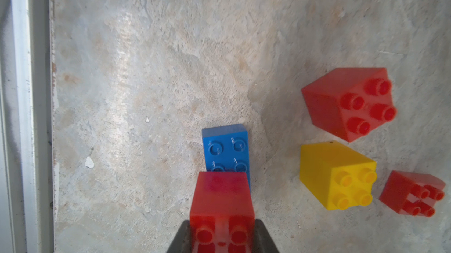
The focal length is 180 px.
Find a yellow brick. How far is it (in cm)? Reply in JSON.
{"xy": [336, 175], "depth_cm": 12.2}
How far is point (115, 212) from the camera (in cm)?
15.3
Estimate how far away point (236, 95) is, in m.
0.14
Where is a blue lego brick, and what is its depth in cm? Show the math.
Position in the image: (225, 146)
Opposite edges: (205, 159), (249, 156)
Size in pixels = sqrt((249 - 205)**2 + (159 - 156)**2) = 44 px
Real size ~ 3.1 cm
Distance from the camera = focal length * real size / size in pixels = 180 * 3.1 / 44 = 12.7 cm
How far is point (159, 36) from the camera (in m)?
0.12
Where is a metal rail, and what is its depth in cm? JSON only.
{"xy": [27, 93], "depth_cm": 12.0}
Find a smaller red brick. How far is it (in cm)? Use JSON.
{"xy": [412, 194], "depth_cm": 16.1}
